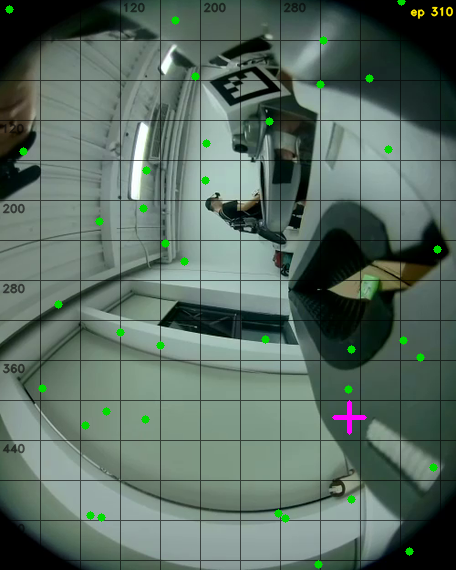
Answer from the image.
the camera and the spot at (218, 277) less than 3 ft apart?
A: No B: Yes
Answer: A: No
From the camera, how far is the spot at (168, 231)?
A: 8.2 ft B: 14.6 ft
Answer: A: 8.2 ft
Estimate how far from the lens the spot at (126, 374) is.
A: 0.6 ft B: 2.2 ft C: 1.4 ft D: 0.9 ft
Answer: B: 2.2 ft
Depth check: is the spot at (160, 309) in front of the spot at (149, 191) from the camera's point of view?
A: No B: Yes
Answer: B: Yes
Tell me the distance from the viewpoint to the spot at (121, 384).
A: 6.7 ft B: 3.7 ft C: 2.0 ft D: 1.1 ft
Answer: C: 2.0 ft
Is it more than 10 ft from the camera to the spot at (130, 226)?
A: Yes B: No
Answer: B: No
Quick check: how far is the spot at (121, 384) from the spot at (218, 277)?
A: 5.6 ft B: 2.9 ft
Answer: A: 5.6 ft
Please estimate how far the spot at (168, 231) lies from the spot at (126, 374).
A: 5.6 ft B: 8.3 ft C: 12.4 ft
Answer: B: 8.3 ft
